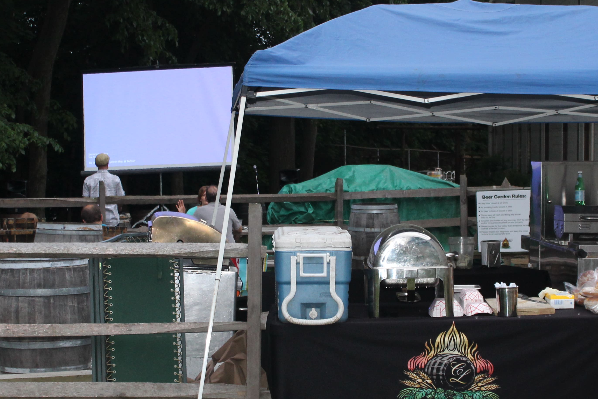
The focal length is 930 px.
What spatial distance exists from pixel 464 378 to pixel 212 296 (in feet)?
6.47

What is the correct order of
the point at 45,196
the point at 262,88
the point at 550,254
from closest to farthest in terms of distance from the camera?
the point at 262,88 < the point at 550,254 < the point at 45,196

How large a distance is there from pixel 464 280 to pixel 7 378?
10.3ft

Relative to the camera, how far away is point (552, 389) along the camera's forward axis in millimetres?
4962

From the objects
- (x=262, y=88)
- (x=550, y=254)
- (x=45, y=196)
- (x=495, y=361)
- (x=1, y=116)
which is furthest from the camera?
(x=45, y=196)

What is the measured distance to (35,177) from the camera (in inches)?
687

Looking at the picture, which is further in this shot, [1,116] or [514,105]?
[1,116]

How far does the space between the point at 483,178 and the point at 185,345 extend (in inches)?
1098

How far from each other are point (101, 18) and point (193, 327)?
1793 centimetres

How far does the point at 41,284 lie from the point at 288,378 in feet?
7.62

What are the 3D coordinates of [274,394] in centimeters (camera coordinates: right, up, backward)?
(-13, -103, -496)

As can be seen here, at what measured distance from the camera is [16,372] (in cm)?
653

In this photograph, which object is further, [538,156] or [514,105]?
[538,156]

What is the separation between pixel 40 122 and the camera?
17.9 meters

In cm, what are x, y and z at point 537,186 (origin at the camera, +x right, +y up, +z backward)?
(198, 11, -771)

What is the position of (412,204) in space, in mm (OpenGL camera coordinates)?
(1582, -70, -12959)

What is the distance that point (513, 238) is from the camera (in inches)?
449

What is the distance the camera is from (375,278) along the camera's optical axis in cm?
517

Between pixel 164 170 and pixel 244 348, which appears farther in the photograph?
pixel 164 170

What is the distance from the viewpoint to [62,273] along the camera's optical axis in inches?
256

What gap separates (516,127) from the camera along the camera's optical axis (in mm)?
35523

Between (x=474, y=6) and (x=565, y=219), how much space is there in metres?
1.71

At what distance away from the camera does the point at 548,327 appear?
497cm
